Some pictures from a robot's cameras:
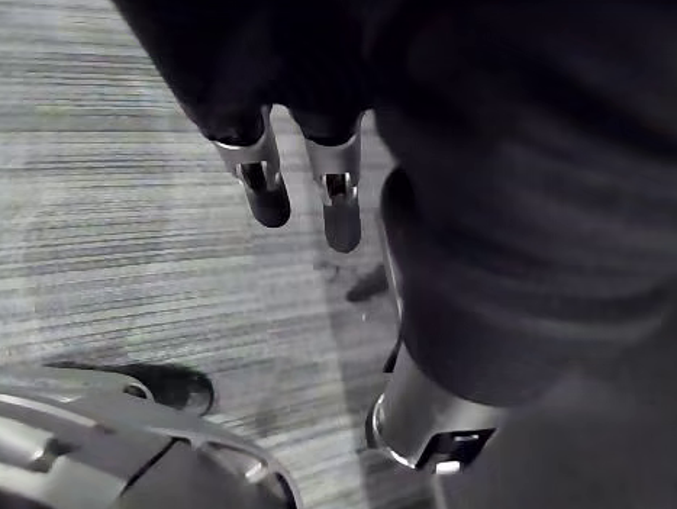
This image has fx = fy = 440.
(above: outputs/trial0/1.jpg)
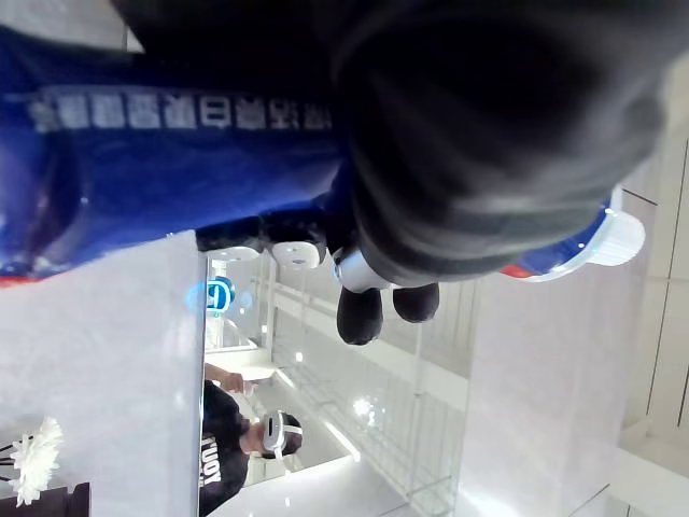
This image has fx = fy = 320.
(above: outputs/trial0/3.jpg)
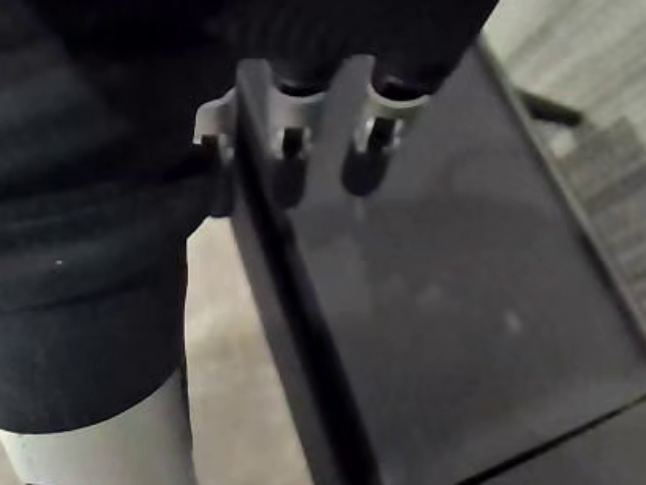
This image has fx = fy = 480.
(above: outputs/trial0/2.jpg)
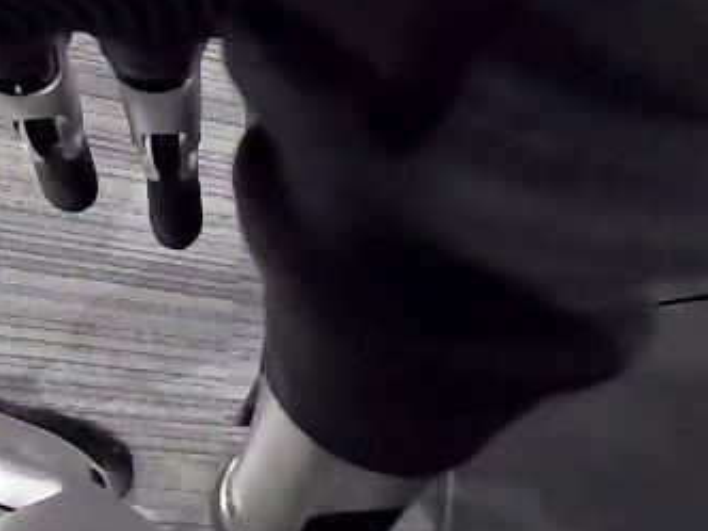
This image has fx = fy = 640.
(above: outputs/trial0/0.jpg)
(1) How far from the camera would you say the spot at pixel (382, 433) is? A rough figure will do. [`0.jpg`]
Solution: 9 centimetres
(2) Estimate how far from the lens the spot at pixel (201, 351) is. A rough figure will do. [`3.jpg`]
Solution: 44 centimetres
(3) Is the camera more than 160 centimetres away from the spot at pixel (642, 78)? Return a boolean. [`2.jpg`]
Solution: False
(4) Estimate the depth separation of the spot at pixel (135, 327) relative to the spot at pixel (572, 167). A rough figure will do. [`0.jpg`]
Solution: 50 centimetres
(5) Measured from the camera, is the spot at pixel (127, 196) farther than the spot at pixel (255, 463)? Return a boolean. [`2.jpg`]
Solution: False
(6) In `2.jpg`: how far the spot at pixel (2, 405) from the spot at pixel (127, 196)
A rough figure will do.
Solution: 4 centimetres
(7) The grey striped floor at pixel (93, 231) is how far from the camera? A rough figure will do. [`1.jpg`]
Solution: 58 centimetres
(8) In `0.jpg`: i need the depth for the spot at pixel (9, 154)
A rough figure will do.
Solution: 54 centimetres
